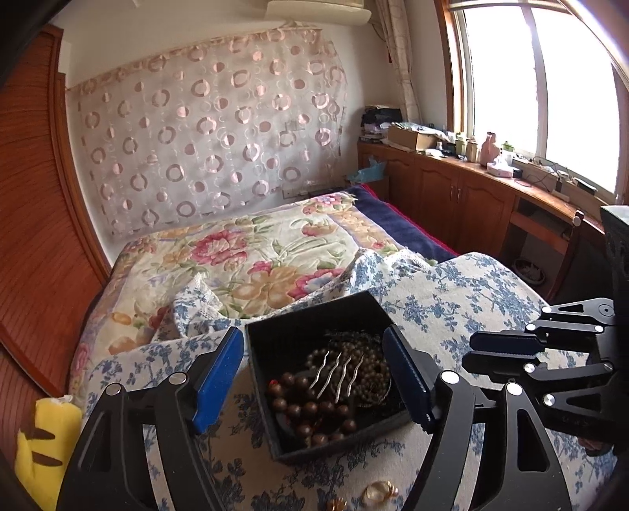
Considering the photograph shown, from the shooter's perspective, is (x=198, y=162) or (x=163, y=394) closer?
(x=163, y=394)

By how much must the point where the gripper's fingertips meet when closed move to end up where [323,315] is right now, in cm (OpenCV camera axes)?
(1.0, 1.3, 10.5)

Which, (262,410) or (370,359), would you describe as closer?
(262,410)

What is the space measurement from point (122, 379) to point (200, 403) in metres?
0.279

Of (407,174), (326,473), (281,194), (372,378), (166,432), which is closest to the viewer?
(166,432)

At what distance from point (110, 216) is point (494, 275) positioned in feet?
7.848

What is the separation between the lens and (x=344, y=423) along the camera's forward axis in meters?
0.163

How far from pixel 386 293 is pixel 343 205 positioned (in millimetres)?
1054

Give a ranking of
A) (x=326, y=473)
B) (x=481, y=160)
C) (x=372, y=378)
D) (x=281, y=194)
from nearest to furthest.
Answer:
(x=326, y=473) < (x=372, y=378) < (x=481, y=160) < (x=281, y=194)

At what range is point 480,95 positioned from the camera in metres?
1.163

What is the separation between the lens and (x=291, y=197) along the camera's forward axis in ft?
6.885

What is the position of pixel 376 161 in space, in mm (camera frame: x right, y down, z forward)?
(526, -896, 1867)

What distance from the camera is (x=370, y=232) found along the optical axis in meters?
1.058

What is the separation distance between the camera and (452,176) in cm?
123.0

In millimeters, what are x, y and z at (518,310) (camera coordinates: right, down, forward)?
(298, 63, 256)

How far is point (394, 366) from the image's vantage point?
3.80 inches

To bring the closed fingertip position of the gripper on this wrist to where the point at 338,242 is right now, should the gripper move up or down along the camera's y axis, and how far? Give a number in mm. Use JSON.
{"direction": "up", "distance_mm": 137}

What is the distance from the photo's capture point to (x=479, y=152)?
120.9 centimetres

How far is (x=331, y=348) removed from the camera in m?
0.240

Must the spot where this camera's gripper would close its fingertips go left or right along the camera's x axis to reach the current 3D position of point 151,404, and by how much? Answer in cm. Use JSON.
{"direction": "left", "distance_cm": 5.6}

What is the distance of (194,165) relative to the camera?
1623 mm

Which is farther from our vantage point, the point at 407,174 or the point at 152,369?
the point at 407,174

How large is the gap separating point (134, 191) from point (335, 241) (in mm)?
1716

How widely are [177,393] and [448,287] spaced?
1.142 feet

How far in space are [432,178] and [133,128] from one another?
2234mm

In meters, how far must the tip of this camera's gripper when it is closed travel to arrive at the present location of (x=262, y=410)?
0.079

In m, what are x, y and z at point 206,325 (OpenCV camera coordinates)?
(-0.288, 0.155, 0.593)
